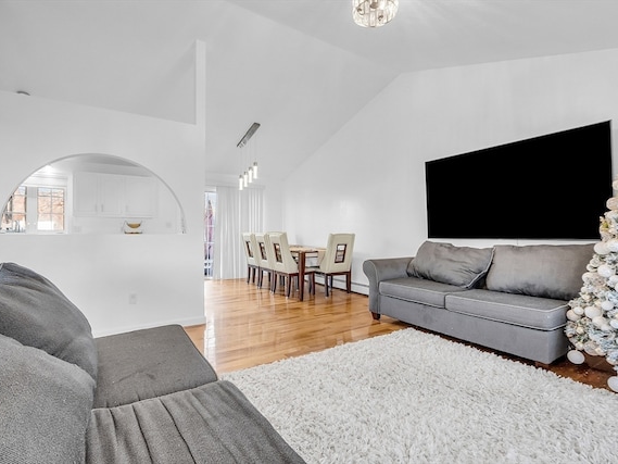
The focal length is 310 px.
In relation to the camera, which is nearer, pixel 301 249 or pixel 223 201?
pixel 301 249

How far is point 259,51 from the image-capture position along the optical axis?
387 cm

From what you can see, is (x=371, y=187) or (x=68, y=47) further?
(x=371, y=187)

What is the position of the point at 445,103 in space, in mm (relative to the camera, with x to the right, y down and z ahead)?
(1811, -1704, 4247)

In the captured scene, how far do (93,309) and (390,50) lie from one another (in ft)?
14.2

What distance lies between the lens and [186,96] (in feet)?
14.0

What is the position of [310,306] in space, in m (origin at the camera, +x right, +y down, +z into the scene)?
(0.01, 1.04, 4.34)

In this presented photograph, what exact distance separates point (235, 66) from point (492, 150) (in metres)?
3.32

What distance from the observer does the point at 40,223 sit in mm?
5150

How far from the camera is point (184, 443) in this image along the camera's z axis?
2.86ft

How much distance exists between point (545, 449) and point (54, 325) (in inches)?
88.7

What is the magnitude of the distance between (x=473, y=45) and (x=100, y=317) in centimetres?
472

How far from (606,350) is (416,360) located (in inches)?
47.6

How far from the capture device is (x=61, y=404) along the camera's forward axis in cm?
74

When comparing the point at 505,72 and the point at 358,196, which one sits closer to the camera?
the point at 505,72

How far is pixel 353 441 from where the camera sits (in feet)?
5.15

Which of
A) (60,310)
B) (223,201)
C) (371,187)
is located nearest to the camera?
(60,310)

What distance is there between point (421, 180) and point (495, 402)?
124 inches

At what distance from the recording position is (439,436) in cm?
163

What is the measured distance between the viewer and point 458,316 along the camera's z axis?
2930 millimetres

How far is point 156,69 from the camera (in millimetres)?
3750

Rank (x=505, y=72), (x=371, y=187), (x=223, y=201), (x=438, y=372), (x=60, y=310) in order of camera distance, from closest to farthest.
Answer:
(x=60, y=310)
(x=438, y=372)
(x=505, y=72)
(x=371, y=187)
(x=223, y=201)

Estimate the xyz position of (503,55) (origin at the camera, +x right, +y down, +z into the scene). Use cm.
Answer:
(209, -190, 347)
